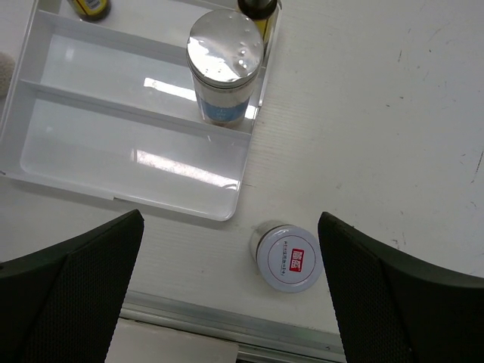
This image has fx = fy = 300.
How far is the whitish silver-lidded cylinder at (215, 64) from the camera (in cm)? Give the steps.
Actual size ~ 5.3 cm
Endpoints: (187, 56), (257, 76)
Size in pixels = sqrt((257 - 187)**2 + (76 - 56)**2) = 73 px
Distance = focal length * actual size / size in pixels = 300 * 5.3 / 73 = 21.8 cm
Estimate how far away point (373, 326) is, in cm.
8.8
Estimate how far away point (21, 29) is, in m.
0.361
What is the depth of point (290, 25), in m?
0.381
